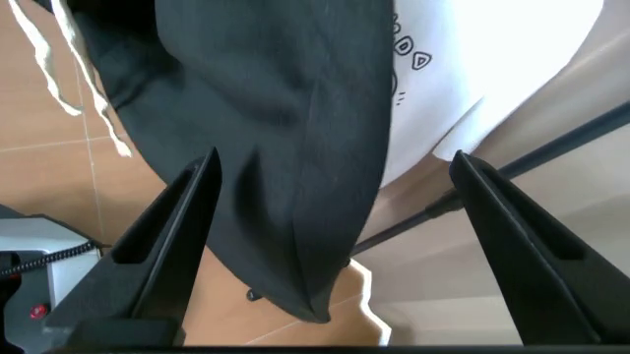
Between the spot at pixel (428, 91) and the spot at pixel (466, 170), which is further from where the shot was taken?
spot at pixel (428, 91)

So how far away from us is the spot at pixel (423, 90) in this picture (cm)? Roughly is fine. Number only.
57

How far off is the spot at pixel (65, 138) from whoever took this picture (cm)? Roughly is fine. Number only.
107

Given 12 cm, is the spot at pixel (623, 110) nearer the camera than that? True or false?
false

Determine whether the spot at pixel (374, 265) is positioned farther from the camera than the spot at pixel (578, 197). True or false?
true

